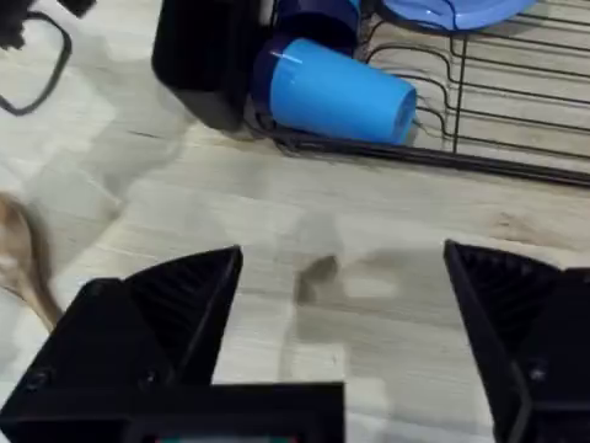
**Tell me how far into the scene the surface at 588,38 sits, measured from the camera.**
43.0 cm

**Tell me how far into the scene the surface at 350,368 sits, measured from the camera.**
41.4 cm

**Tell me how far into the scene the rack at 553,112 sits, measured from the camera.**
42.4 cm

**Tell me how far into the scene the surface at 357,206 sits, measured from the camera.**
43.3 cm

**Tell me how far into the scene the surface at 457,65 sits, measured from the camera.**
43.9 cm

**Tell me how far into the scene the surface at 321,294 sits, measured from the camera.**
42.5 cm

